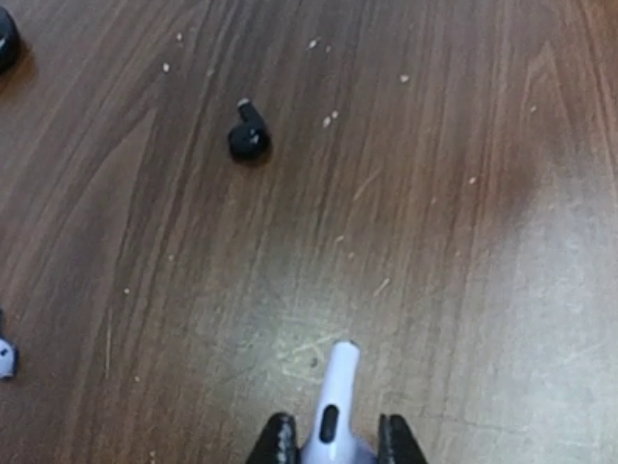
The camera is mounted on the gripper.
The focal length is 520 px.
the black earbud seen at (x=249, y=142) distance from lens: 21.6cm
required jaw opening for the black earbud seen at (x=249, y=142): 1.6cm
